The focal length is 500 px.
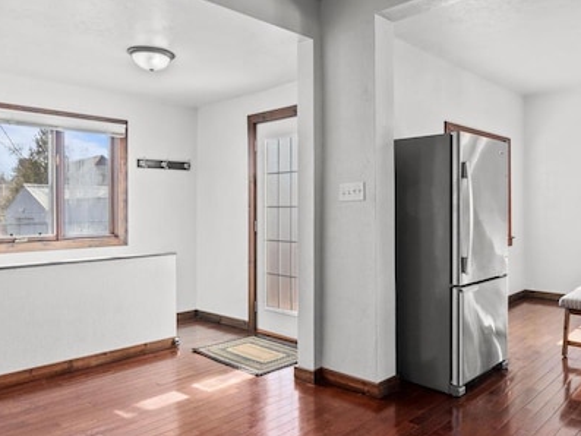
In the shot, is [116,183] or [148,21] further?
[116,183]

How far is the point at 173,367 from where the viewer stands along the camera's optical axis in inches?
162

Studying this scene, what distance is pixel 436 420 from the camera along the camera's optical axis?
2787 mm

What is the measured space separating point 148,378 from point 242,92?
2921 mm

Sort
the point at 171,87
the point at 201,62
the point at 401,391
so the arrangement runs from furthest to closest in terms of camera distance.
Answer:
the point at 171,87
the point at 201,62
the point at 401,391

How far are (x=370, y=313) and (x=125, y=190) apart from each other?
3319 mm

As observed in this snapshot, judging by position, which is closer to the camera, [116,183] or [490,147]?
[490,147]

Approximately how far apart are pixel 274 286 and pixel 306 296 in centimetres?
151

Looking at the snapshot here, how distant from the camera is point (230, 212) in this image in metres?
5.61

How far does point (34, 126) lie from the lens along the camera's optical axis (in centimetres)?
498

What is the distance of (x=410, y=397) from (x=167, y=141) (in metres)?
3.98

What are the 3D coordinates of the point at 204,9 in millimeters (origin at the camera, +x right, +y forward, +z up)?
(-504, 3128, 1256)

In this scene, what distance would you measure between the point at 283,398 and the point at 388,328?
0.83 metres

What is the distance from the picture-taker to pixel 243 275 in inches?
213

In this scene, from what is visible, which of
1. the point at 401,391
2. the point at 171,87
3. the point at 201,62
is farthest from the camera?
the point at 171,87

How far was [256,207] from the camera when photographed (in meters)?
5.27

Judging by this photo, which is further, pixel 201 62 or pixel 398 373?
pixel 201 62

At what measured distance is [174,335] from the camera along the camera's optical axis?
15.4 feet

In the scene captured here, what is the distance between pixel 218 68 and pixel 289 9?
1189mm

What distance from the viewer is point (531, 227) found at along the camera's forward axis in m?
6.18

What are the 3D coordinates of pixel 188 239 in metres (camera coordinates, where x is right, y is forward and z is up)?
(-1.16, 6.00, -0.25)

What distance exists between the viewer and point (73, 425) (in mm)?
3080

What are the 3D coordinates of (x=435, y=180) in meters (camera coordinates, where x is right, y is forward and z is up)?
(0.97, 3.22, 0.25)
